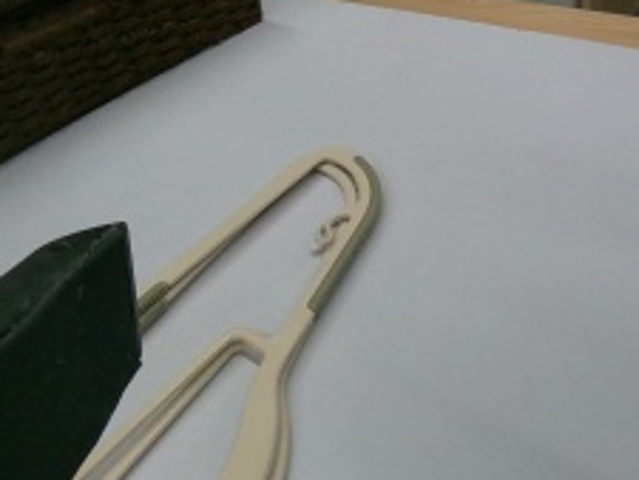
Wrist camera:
Prompt: 90 cm — is the surface at (521, 132) closer than that to the camera? (Y/N)
Response: Y

Prompt: Estimate how far from the lens the surface at (103, 461) is. Roughly is fine.
Response: 25 cm

Prompt: Is the surface at (563, 208) nearer than 14 cm to the camera or not? (Y/N)
Response: N

Prompt: Report the depth value at the surface at (285, 291). Roughly is fine.
Response: 31 cm

Prompt: I want the one farther from the camera, the surface at (160, 458) or the surface at (612, 95).
Response: the surface at (612, 95)

Prompt: Tell me the distance from the viewpoint to the surface at (89, 364). Roughly is fine.
Response: 8 cm

Prompt: What's the 3D distance the surface at (89, 364) to the surface at (612, 95)? Roughly is fine.
Response: 38 cm

